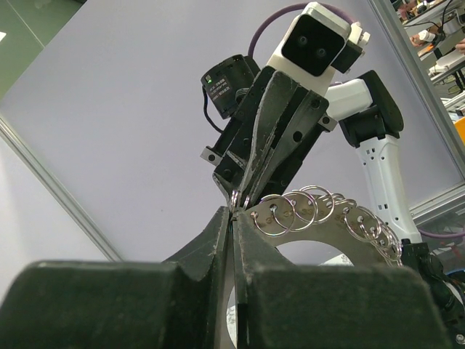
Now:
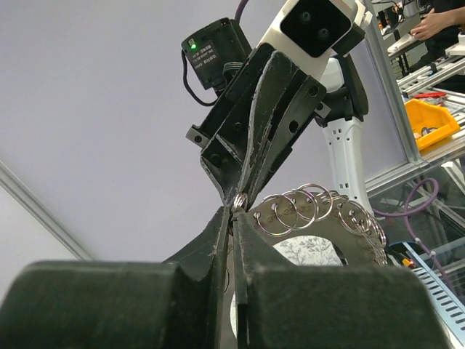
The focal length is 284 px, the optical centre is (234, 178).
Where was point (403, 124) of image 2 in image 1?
[454, 142]
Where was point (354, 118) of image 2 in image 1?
[387, 136]
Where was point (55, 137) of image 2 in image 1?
[113, 172]
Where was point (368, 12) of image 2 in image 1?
[368, 33]
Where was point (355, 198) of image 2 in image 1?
[397, 218]
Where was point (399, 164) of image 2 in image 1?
[456, 186]
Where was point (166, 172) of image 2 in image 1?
[209, 202]
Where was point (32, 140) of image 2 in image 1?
[95, 176]
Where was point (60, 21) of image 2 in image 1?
[120, 75]
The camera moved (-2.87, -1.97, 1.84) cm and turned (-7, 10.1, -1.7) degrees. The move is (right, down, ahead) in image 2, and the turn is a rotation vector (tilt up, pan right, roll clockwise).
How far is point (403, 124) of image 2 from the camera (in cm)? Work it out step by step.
In image 1: (454, 142)
Lens distortion: small
With the camera's turn undone = (454, 142) rotated by (7, -10.1, 1.7) degrees = (388, 117)
Shift in x = 388 - 403 = -15 px
Pixels from centre = 388 - 234 = 154 px
Depth = (focal length × move right - pixels from centre × move ahead) / shift = (284 × (-2.87) - 154 × 1.84) / (-15) = (-815.08 - 283.36) / (-15) = -1098.44 / (-15) = 73.2 cm
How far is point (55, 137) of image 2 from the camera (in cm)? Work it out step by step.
In image 1: (113, 172)
Lens distortion: small
With the camera's turn undone = (113, 172) rotated by (7, -10.1, 1.7) degrees = (47, 130)
Shift in x = 47 - 55 = -8 px, too small to triangulate
Depth by eye ≈ 76.5 cm
